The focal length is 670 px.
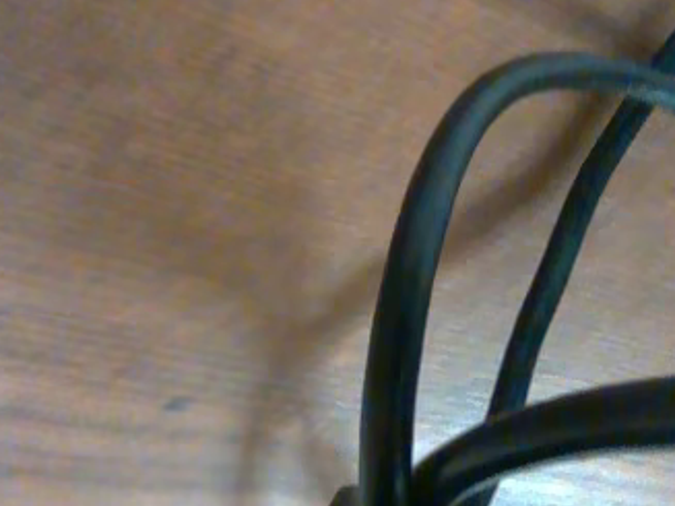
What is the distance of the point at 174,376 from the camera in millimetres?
119

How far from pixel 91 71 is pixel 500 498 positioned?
112mm

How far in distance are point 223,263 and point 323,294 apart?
0.060 ft

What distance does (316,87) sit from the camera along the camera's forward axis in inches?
4.54

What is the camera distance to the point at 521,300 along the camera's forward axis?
0.131 meters

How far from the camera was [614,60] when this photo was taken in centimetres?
12.0

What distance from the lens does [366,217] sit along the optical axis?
0.121 m

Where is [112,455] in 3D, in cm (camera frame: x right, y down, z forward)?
(-3.9, 3.5, 11.9)

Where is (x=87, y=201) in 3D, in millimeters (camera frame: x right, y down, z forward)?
(-39, -8, 111)

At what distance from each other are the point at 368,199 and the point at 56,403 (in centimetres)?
6.3

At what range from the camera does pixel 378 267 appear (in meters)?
0.123

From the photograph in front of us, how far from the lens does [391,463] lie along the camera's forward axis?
0.085 metres

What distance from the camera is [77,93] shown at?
108 mm

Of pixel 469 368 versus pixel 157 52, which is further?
pixel 469 368

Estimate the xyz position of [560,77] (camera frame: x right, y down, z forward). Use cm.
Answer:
(3.9, -3.1, 11.5)

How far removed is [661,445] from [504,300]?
0.068 meters

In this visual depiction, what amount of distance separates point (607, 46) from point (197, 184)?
3.17 inches

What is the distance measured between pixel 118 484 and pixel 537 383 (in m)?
0.083

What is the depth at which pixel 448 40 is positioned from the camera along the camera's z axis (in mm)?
119
